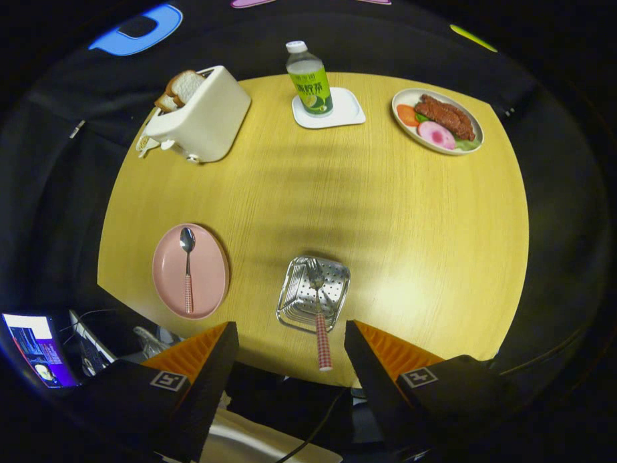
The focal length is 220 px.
Prompt: Which one is farther, camera-wise: the white toaster at x=207, y=118 or the spoon at x=187, y=265?
Response: The farther one is the spoon.

Prompt: Which one is farther, camera-wise: pixel x=199, y=391 or the round yellow table at x=394, y=215?
Response: The farther one is the round yellow table at x=394, y=215.

Prompt: Which one is farther, camera-wise: pixel x=455, y=226 or pixel x=398, y=137?
Response: The farther one is pixel x=398, y=137.

Prompt: Which one is farther, camera-wise: pixel x=334, y=309 or the pink plate at x=207, y=288?
Response: The farther one is the pink plate at x=207, y=288.

